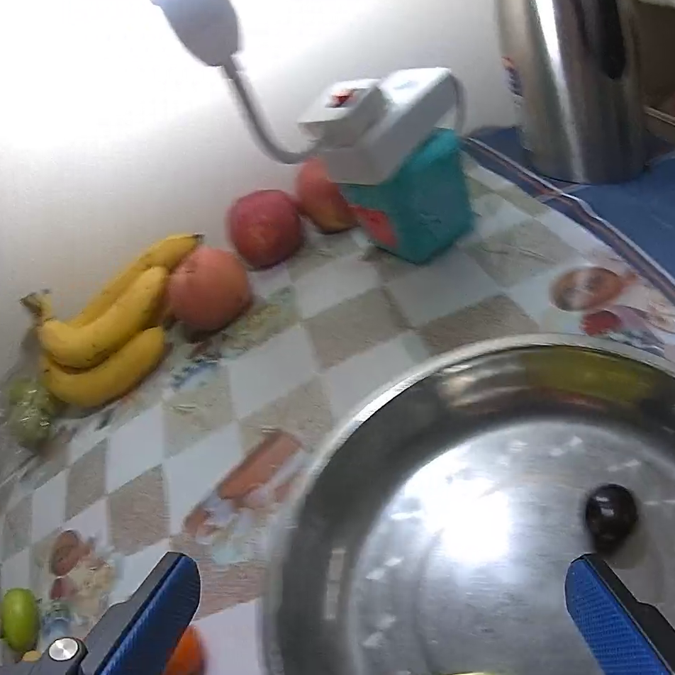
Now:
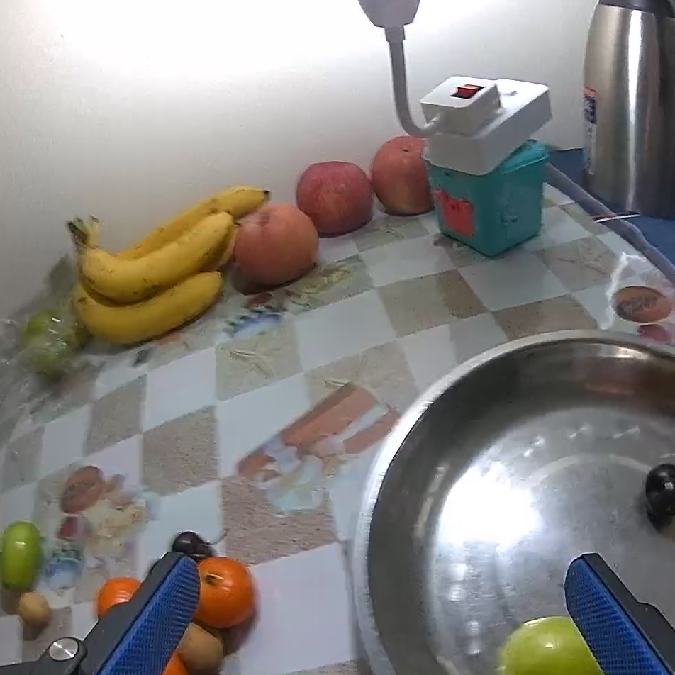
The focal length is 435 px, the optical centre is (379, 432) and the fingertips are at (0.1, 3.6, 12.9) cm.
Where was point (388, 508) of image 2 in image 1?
[301, 560]
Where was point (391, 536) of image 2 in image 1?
[306, 589]
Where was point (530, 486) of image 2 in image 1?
[455, 520]
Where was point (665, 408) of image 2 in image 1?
[610, 411]
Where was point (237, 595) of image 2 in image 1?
[188, 648]
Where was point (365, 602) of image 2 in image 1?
[278, 661]
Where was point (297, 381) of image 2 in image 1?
[231, 431]
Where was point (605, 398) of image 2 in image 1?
[540, 411]
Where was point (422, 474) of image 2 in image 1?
[338, 521]
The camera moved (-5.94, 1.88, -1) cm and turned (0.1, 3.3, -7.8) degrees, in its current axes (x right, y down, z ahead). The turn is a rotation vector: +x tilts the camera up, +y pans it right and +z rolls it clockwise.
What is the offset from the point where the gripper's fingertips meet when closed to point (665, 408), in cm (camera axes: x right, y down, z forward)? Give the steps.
In image 1: (610, 411)
Lens distortion: too large to triangulate
Depth ≈ 20.7 cm
Right of the camera ≈ 16.1 cm
Down from the camera ≈ -1.4 cm
From the fingertips = (right, down, depth) − fingertips = (16.1, -1.4, 20.7) − (0.1, 3.6, 12.9) = (16.0, -5.0, 7.8) cm
If I closed now, would that point be between the fingertips? no
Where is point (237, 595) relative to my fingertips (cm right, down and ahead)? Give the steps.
In image 1: (188, 648)
Lens distortion: too large to triangulate
Depth ≈ 18.7 cm
Right of the camera ≈ -6.7 cm
Down from the camera ≈ 7.7 cm
From the fingertips = (right, down, depth) − fingertips = (-6.7, 7.7, 18.7) − (0.1, 3.6, 12.9) = (-6.8, 4.1, 5.8) cm
If I closed now, would that point be between the fingertips? no
